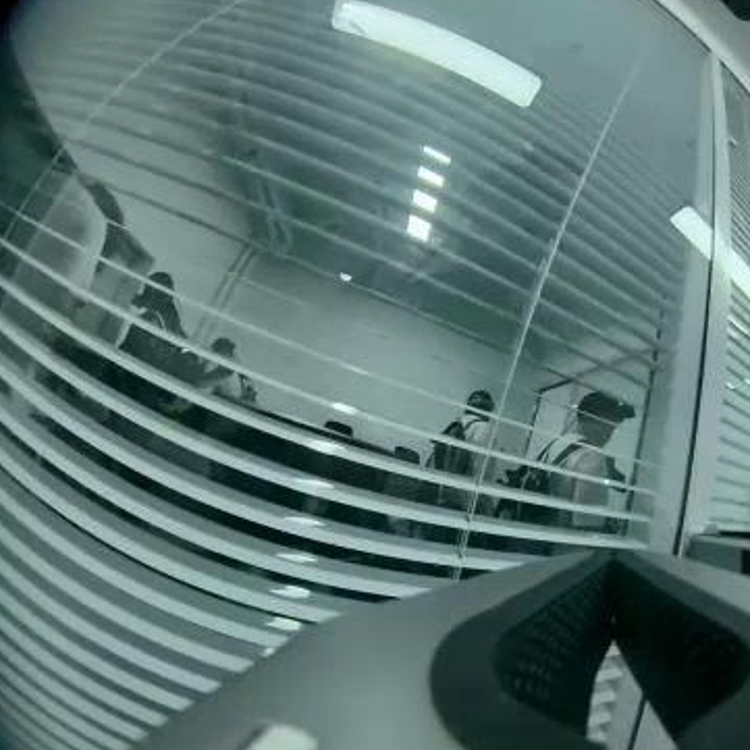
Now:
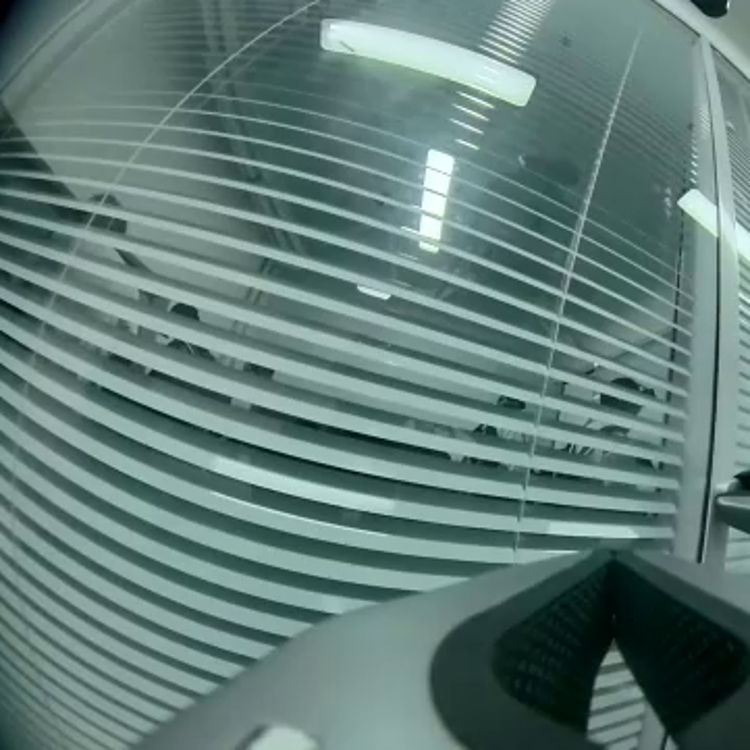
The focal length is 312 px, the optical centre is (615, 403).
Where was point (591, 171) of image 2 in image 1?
[585, 179]
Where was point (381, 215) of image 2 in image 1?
[371, 208]
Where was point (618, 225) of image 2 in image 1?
[609, 236]
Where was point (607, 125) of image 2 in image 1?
[608, 137]
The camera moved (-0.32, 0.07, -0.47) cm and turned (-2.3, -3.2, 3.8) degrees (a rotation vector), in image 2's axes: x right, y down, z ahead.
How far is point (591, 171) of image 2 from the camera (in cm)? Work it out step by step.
In image 1: (585, 179)
Lens distortion: too large to triangulate
Depth ~ 28.7 cm
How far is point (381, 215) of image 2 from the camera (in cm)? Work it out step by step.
In image 1: (371, 208)
Lens distortion: too large to triangulate
Depth ~ 17.3 cm
